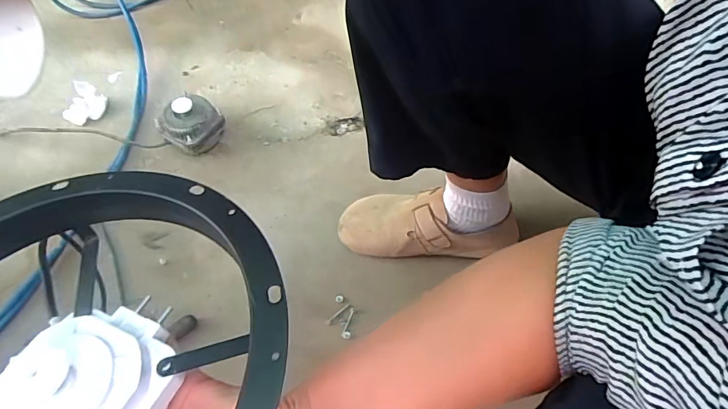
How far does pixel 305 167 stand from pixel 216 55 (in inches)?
12.24

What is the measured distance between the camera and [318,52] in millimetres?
843

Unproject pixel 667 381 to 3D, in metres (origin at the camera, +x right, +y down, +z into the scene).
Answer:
(0.129, 0.075, 0.192)

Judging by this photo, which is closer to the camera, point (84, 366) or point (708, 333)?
point (708, 333)

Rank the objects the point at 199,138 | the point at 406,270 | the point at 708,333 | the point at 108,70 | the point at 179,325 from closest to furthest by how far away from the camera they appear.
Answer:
the point at 708,333 → the point at 179,325 → the point at 406,270 → the point at 199,138 → the point at 108,70

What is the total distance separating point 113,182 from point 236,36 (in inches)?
26.25

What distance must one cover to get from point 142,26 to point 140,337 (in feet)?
2.538

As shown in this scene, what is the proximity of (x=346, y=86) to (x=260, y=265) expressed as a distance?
622 millimetres

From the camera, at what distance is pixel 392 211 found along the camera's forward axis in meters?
0.624

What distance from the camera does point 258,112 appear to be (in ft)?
2.558

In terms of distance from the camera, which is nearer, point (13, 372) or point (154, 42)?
point (13, 372)

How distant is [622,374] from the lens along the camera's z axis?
214mm

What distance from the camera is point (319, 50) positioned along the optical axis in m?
0.844

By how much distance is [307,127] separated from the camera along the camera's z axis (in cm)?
77.2

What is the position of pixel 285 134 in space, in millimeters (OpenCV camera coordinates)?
(-133, -118, 761)

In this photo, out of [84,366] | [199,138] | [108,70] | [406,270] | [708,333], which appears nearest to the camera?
[708,333]

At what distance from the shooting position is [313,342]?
0.564m

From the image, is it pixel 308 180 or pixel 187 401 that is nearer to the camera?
pixel 187 401

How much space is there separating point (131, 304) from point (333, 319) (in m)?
0.266

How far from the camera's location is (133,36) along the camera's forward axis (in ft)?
2.726

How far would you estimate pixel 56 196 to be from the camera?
0.906 feet

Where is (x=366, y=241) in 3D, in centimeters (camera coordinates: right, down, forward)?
(0.4, 4.9, 60.7)

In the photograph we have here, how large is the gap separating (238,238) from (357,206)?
1.299 ft
